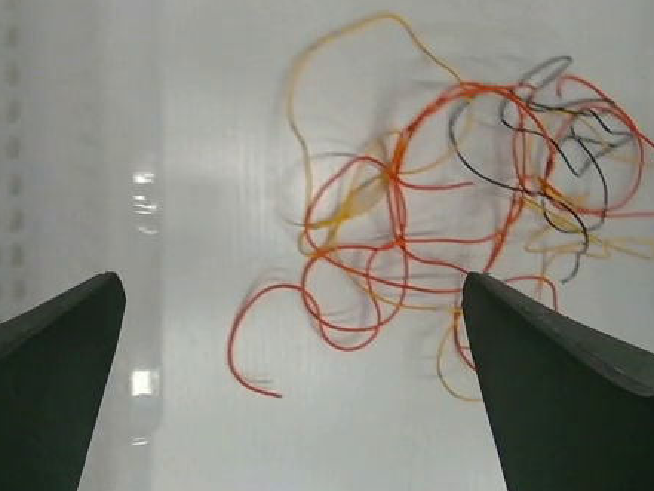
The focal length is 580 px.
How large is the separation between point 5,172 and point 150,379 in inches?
4.74

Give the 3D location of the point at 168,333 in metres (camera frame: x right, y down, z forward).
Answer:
(-0.081, 0.044, 0.284)

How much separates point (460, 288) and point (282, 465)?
0.142m

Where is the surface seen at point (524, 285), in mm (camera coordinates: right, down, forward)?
(118, 25, 360)

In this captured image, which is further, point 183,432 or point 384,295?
point 384,295

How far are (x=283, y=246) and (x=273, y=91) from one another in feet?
0.260

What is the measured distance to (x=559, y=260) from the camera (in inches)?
14.43

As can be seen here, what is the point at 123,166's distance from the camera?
0.262 meters

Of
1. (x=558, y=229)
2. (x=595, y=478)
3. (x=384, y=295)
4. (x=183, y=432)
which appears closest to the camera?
(x=595, y=478)

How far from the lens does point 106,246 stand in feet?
0.870

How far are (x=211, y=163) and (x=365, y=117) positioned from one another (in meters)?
0.085

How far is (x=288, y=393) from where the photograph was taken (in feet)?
1.032

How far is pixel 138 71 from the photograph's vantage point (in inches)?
10.13

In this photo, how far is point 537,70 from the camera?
0.336 meters

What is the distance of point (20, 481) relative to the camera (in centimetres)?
9.3

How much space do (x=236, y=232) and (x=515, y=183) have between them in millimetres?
169

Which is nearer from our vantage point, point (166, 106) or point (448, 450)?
point (166, 106)

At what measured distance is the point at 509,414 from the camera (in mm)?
121

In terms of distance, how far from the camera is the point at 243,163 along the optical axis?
28.3 cm

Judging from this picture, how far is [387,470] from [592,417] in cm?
28.3

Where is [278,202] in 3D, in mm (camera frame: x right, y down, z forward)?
(-27, -22, 293)

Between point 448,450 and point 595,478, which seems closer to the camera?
point 595,478

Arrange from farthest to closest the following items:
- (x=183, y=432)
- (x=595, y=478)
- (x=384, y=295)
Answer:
(x=384, y=295)
(x=183, y=432)
(x=595, y=478)
